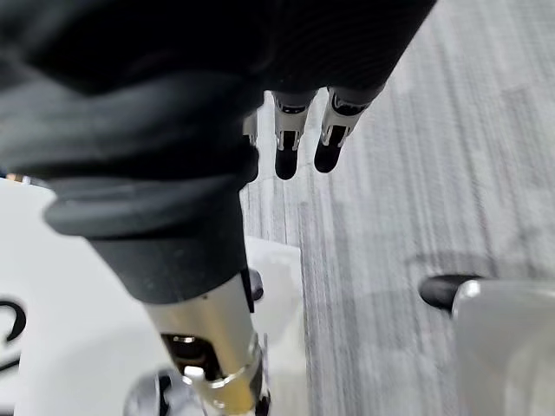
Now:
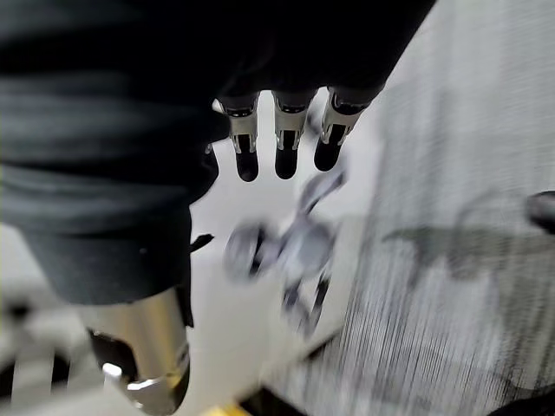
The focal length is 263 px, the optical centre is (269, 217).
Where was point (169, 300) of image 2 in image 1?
on the gripper
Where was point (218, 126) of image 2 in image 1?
on the gripper
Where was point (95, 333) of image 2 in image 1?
on the gripper
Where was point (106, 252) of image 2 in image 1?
on the gripper
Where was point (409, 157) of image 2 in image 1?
[345, 255]
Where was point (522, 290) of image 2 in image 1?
[476, 379]
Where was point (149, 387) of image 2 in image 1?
on the gripper
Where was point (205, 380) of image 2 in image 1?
out of view
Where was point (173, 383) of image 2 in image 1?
on the gripper
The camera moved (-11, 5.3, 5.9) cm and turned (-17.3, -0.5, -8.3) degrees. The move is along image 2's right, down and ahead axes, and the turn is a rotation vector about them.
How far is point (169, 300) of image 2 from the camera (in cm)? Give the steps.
In image 1: it moves with the camera, so can't triangulate
Depth ≈ 6.9 cm
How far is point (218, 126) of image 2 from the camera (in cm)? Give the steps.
In image 1: it moves with the camera, so can't triangulate
Depth ≈ 6.1 cm
